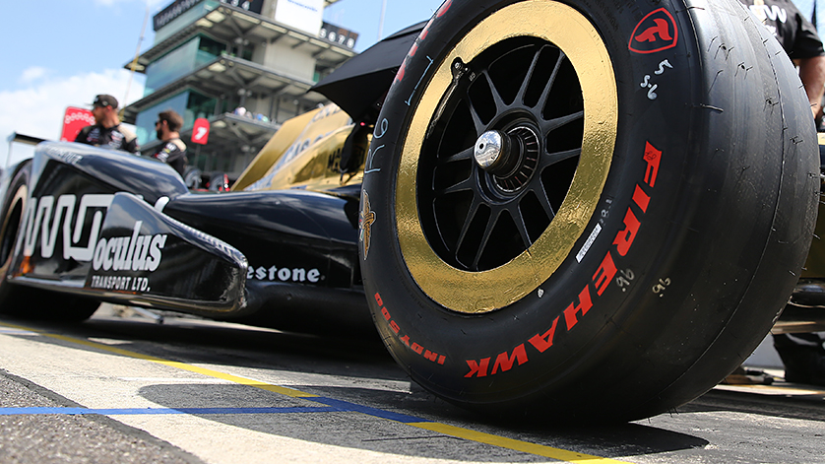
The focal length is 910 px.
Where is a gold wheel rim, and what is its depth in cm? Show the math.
Location: (582, 182)
Opposite edges: (458, 309), (570, 8)
Size in pixels = sqrt((570 - 458)**2 + (309 - 8)**2) = 321 px
Physical size ~ 42.7 cm
Depth = focal length * physical size / size in pixels = 910 * 42.7 / 321 = 121.0 cm
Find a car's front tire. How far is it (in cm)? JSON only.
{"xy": [584, 184], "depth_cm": 113.3}
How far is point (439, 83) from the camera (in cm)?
144.1
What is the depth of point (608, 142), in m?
1.125
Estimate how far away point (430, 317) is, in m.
1.263
